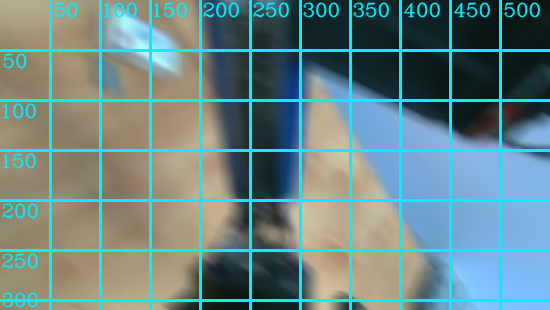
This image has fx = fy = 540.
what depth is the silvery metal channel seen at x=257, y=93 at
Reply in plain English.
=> The depth is 116 millimetres.
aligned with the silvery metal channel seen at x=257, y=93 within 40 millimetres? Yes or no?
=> no
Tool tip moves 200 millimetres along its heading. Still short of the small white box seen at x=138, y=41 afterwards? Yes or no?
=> yes
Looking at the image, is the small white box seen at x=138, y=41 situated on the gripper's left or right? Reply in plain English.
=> I'm going with left.
